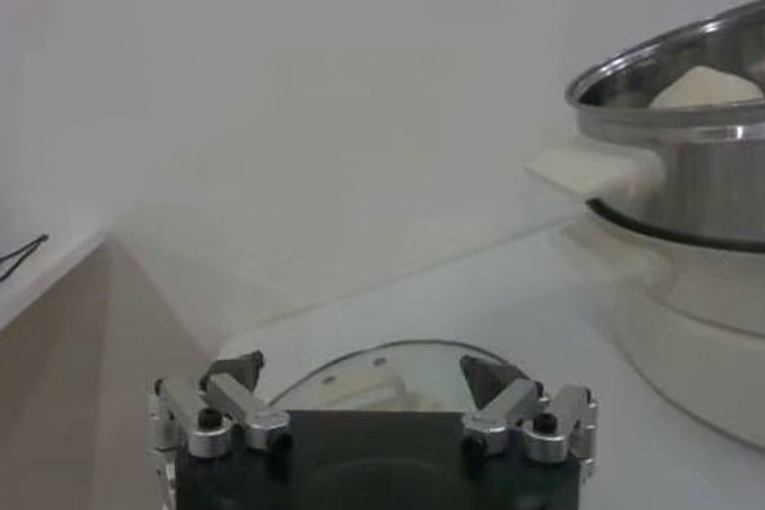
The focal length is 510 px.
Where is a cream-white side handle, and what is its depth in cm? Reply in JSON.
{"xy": [591, 167], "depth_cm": 28.1}
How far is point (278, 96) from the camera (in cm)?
58.9
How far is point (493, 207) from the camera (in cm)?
63.6
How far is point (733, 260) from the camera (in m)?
0.25
